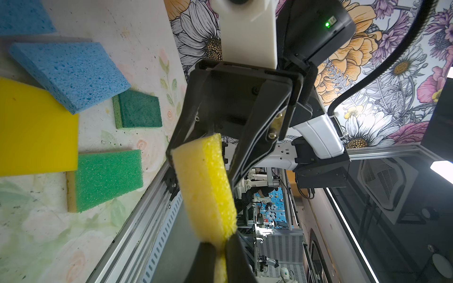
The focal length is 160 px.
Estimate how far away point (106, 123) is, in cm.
26.9
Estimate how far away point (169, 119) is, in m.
0.472
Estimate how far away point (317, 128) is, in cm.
30.6
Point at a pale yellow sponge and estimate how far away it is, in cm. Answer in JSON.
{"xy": [213, 180], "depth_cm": 6.5}
